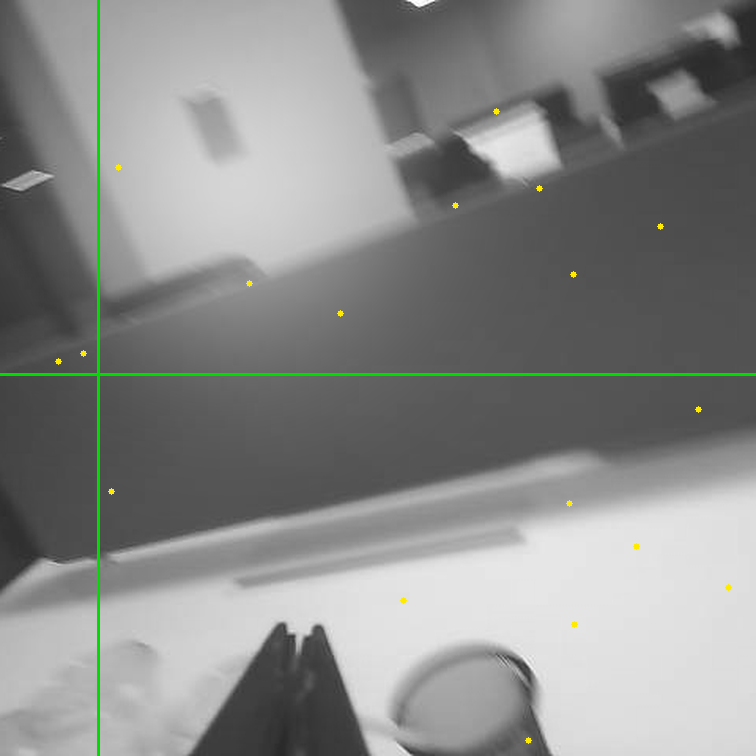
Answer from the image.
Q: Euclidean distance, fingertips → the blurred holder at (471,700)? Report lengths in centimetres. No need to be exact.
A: 41 centimetres
